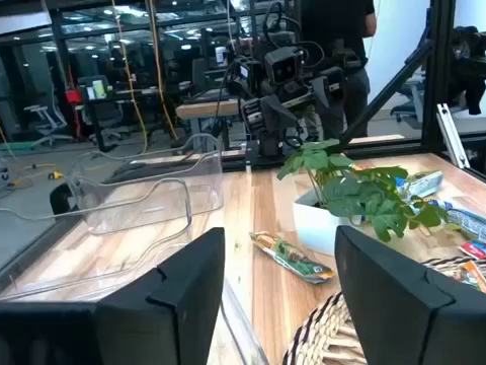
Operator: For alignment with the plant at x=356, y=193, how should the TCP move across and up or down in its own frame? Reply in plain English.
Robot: Aligning the claw with the plant at x=356, y=193 in gripper coordinates takes 101 mm to the right and 74 mm down.
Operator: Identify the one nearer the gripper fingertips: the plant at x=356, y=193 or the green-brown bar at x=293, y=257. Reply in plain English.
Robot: Between the plant at x=356, y=193 and the green-brown bar at x=293, y=257, the closer to the fingers is the plant.
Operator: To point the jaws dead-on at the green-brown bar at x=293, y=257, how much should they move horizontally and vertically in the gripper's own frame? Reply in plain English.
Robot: The sideways and vertical offset from the gripper's axis to the green-brown bar at x=293, y=257 is 39 mm to the right and 169 mm down.
